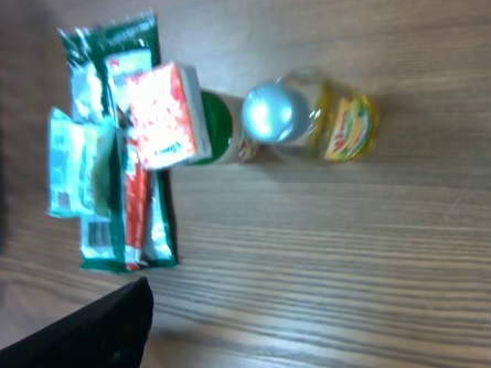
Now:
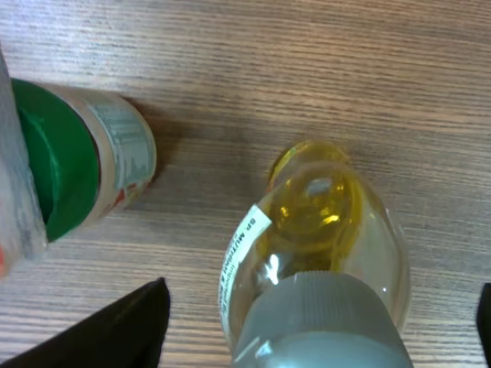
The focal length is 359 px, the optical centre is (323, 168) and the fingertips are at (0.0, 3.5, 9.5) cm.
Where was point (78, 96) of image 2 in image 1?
[227, 99]
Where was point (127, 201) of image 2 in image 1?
[248, 150]
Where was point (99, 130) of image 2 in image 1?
[233, 109]
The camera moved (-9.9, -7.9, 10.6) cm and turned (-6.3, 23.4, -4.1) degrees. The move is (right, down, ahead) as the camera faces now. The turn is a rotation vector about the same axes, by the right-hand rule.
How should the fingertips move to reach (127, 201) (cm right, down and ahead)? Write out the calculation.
Match in image 1: (248, 150)
Lens distortion: small
Corrected for the turn = (248, 150) rotated by (6.3, -23.4, 4.1) degrees = (71, 89)
Parallax in y = 89 - 201 = -112 px
Pixels from centre = 89 - 168 = -79 px
Depth = (focal length · move down - pixels from centre · move ahead) / parallax = (359 · (-7.9) - (-79) · 10.6) / (-112) = (-2836.1 - (-837.4)) / (-112) = -1998.7 / (-112) = 17.8 cm
Right of the camera = (x - centre x) · depth / focal length = (127 - 323) · 17.8 / 359 = -9.7 cm
Down from the camera = (y - centre y) · depth / focal length = (201 - 168) · 17.8 / 359 = 1.6 cm
Offset = (right, down, depth) - fingertips = (-9.7, 1.6, 17.8) - (0.0, 3.5, 9.5) = (-9.7, -1.9, 8.3) cm
Would the fingertips close on that exact spot? no
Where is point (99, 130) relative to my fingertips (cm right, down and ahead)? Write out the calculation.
Match in image 1: (233, 109)
Lens distortion: small
Corrected for the turn = (233, 109) rotated by (6.3, -23.4, 4.1) degrees = (50, 35)
Parallax in y = 35 - 130 = -95 px
Pixels from centre = 35 - 168 = -133 px
Depth = (focal length · move down - pixels from centre · move ahead) / parallax = (359 · (-7.9) - (-133) · 10.6) / (-95) = (-2836.1 - (-1409.8)) / (-95) = -1426.3 / (-95) = 15.0 cm
Right of the camera = (x - centre x) · depth / focal length = (99 - 323) · 15.0 / 359 = -9.4 cm
Down from the camera = (y - centre y) · depth / focal length = (130 - 168) · 15.0 / 359 = -1.6 cm
Offset = (right, down, depth) - fingertips = (-9.4, -1.6, 15.0) - (0.0, 3.5, 9.5) = (-9.4, -5.1, 5.5) cm
Would the fingertips close on that exact spot? no
